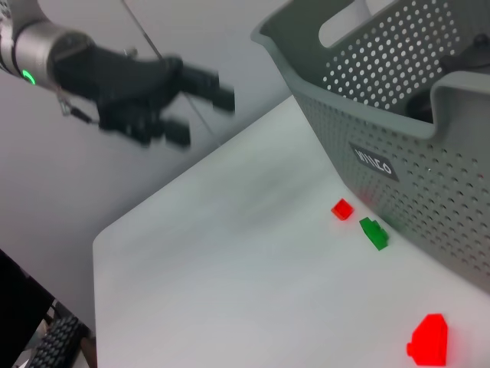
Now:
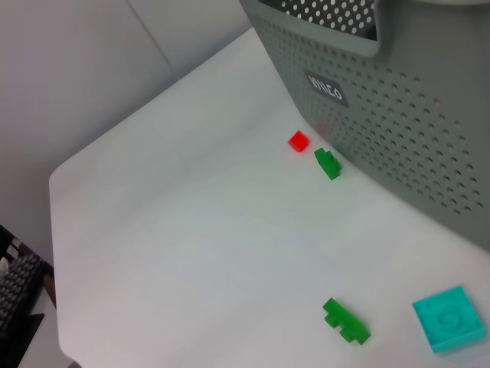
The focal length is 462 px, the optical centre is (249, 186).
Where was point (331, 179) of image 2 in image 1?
[379, 249]
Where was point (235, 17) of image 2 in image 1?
[274, 86]
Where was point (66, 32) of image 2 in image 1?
hidden
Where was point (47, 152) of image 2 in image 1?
[92, 216]
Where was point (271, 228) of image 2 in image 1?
[317, 299]
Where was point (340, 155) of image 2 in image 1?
[386, 224]
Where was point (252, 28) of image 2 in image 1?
[292, 96]
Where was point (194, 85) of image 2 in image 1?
[234, 151]
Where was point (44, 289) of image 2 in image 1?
[81, 352]
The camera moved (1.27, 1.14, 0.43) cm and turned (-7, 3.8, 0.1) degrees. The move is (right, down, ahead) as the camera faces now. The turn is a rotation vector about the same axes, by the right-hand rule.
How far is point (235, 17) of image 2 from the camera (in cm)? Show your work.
Same point in image 1: (274, 86)
Lens distortion: small
Without the rotation = (274, 86) rotated by (7, -3.8, -0.1) degrees = (243, 25)
Disparity in x = 243 - 235 = 8 px, too small to triangulate
Depth: about 77.4 cm
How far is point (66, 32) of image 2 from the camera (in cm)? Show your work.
Same point in image 1: hidden, so can't triangulate
Depth: about 69.8 cm
